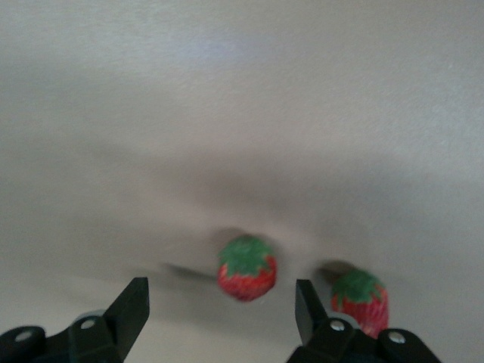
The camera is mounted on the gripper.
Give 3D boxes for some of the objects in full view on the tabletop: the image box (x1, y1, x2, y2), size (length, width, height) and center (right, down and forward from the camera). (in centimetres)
1. red strawberry: [218, 235, 277, 302], [3.0, 2.7, 2.7], [0.2, 4.3, 15.6] cm

